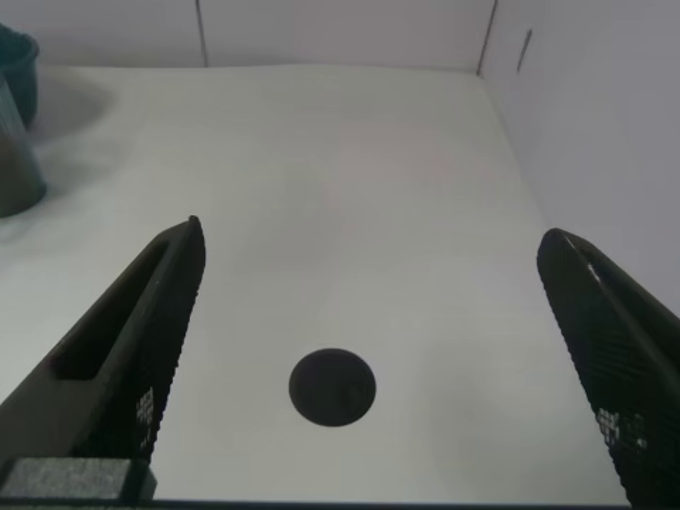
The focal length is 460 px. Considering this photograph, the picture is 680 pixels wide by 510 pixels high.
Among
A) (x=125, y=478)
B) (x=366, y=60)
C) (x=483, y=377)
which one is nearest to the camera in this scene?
(x=125, y=478)

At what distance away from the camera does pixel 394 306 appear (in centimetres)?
36.3

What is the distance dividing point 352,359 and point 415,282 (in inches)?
3.66

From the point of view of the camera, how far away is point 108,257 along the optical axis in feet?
1.268

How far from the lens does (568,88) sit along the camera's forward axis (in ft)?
1.372

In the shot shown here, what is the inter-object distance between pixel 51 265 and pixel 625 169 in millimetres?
454

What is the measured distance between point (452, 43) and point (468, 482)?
58.4 cm

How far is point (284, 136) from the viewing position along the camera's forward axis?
532 mm

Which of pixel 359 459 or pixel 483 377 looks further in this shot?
pixel 483 377

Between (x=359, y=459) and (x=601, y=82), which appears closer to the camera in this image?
(x=359, y=459)

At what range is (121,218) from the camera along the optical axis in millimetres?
421

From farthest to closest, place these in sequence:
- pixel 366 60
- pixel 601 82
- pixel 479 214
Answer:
pixel 366 60
pixel 479 214
pixel 601 82

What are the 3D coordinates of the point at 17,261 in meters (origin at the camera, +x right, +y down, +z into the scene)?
(-0.269, 0.005, 0.379)

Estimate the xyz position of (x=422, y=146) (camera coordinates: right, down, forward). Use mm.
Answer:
(95, -124, 531)

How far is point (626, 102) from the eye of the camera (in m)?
0.335

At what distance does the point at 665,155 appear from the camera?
296 mm

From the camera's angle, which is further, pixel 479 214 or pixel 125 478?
pixel 479 214

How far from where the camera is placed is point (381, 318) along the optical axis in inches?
13.95

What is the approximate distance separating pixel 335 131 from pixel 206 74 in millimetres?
226

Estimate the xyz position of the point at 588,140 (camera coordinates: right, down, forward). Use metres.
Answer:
(0.206, -0.095, 0.382)

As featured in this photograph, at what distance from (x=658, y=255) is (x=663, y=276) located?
0.048ft

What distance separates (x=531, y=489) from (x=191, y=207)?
1.169ft

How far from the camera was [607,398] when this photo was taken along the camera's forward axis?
9.3 cm
